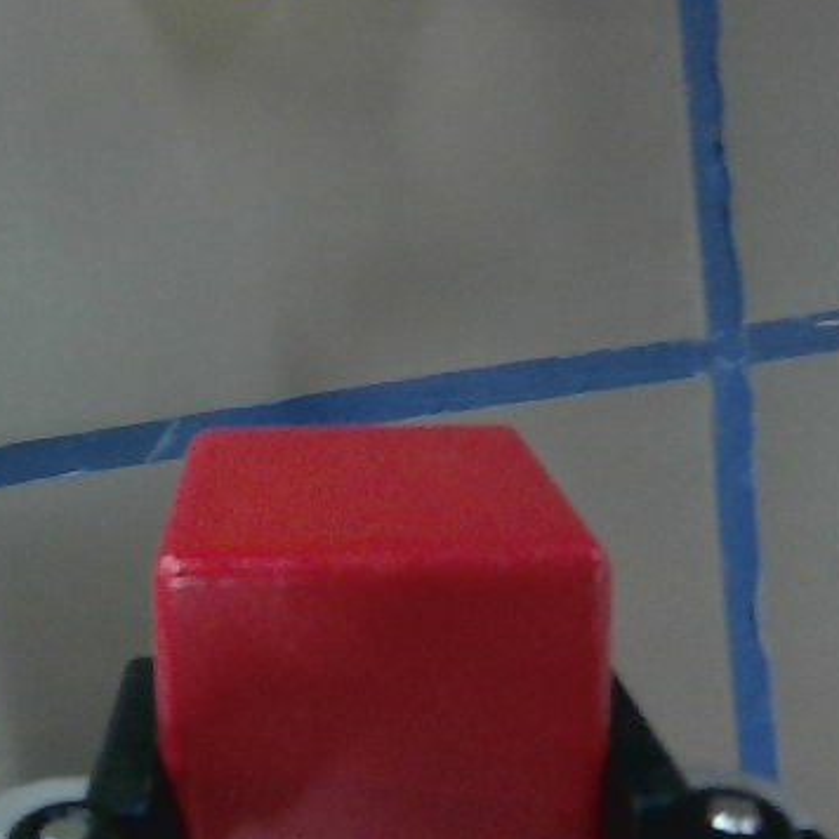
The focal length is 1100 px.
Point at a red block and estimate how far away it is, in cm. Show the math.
Pixel: (382, 682)
Edge pixels: (159, 655), (606, 655)
Span in the image = 606 - 159 = 447 px
Real span ≈ 5.2 cm
Distance = focal length × real span / span in the image = 1100 × 5.2 / 447 = 12.8 cm
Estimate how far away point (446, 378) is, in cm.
26.5
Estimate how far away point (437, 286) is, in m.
0.263
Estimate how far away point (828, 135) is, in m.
0.262
